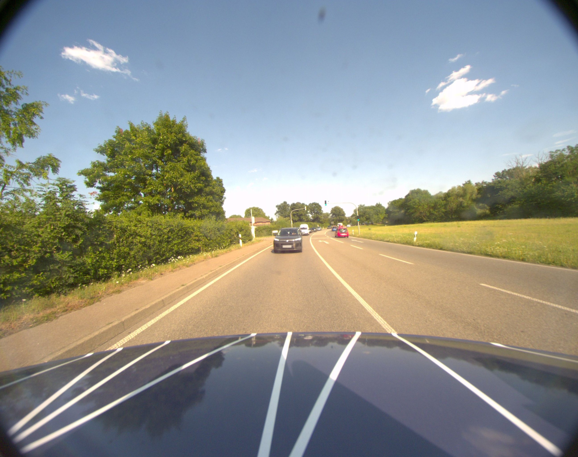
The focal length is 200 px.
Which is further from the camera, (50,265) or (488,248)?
(488,248)

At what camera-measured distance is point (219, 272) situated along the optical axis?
7.59 m

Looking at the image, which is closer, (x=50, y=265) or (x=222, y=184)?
(x=50, y=265)

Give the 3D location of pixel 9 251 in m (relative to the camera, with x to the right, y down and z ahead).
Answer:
(-5.44, 0.41, 3.93)

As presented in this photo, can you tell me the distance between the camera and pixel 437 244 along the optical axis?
1246cm

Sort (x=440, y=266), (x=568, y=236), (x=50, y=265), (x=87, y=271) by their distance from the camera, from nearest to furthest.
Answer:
(x=50, y=265)
(x=87, y=271)
(x=440, y=266)
(x=568, y=236)

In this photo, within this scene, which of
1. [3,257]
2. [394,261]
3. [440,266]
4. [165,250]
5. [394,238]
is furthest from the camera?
[394,238]

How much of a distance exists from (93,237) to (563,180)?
62054 millimetres

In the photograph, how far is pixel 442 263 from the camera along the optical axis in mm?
8450

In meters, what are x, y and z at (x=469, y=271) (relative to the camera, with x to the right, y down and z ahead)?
(6.07, 1.38, 6.89)

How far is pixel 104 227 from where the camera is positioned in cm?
631

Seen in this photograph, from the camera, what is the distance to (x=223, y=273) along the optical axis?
7868 mm

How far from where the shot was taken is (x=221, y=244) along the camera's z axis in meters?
14.4

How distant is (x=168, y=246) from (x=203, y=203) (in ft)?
20.9

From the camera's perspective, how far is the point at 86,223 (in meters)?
5.96

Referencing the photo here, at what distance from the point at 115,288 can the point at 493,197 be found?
86028 millimetres

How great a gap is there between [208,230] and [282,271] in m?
7.19

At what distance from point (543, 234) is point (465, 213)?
6495 cm

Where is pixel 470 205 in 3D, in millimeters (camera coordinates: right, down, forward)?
(55416, -7848, 62379)

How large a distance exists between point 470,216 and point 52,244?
83.0 meters

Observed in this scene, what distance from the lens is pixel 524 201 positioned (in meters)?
43.6

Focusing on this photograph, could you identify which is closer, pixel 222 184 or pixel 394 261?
pixel 394 261

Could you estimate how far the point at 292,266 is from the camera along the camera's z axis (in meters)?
9.01
